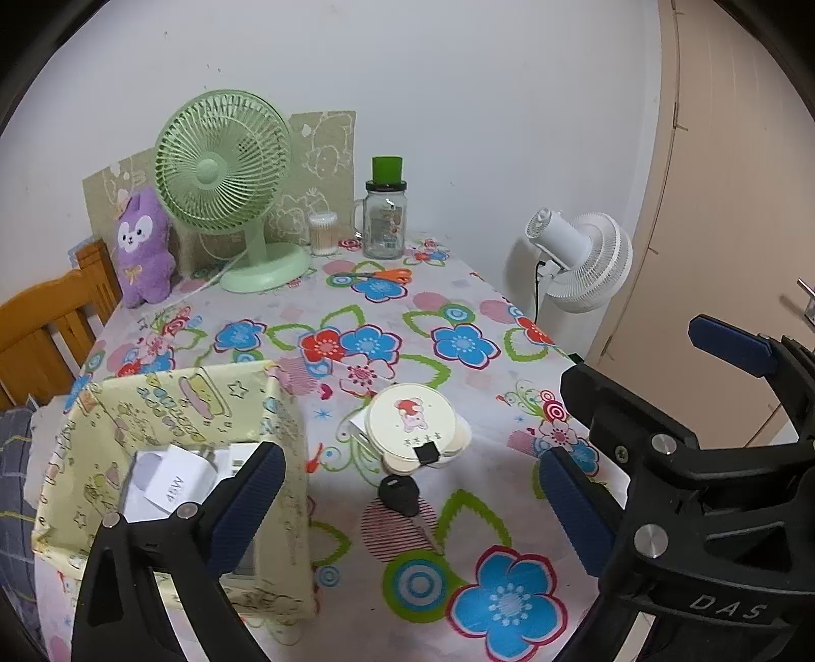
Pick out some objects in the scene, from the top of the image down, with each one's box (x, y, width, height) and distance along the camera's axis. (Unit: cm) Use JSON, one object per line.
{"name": "green fan", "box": [155, 90, 155, 203], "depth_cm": 27.8}
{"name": "glass jar", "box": [354, 182, 52, 78], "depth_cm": 51.6}
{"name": "white fan", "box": [526, 208, 107, 105], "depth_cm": 64.1}
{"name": "cotton swab container", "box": [308, 211, 30, 45], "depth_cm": 52.9}
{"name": "orange scissors", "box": [334, 268, 78, 17], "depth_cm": 49.8}
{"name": "white charger", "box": [145, 446, 72, 68], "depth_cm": 18.2}
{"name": "black key", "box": [378, 475, 65, 79], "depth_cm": 22.2}

